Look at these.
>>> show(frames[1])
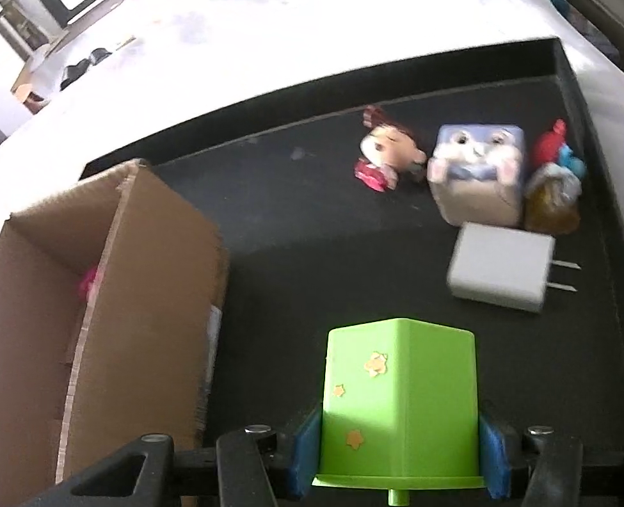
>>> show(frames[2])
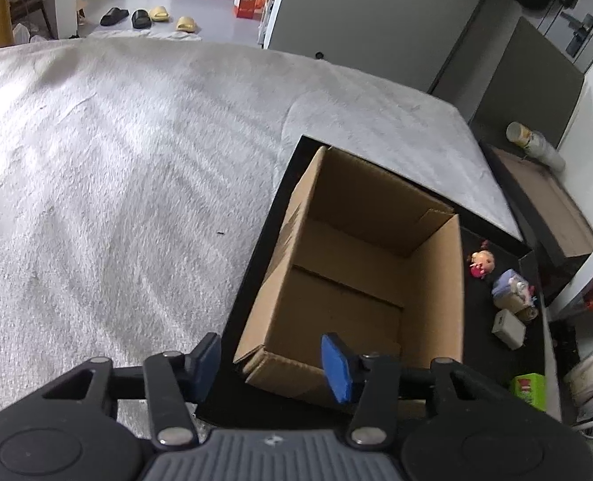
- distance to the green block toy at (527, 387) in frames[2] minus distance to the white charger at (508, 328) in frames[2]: -4 centimetres
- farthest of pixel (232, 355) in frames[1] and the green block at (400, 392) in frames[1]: pixel (232, 355) in frames[1]
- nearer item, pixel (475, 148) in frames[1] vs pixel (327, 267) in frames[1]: pixel (475, 148) in frames[1]
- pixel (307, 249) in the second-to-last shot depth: 27 centimetres
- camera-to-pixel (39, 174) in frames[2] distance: 27 centimetres
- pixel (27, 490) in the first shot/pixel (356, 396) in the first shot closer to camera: pixel (356, 396) in the first shot
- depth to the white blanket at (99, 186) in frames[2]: 28 centimetres
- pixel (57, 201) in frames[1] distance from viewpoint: 25 centimetres
